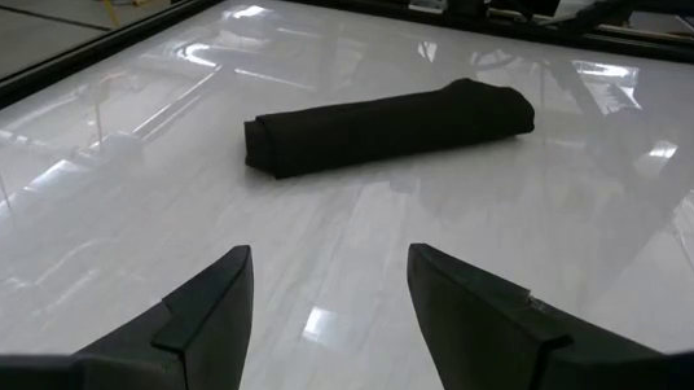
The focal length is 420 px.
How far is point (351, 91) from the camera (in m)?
0.465
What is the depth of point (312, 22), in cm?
62.8
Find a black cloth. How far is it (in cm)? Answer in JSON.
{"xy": [325, 137], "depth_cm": 33.3}
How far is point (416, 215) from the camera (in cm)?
31.4
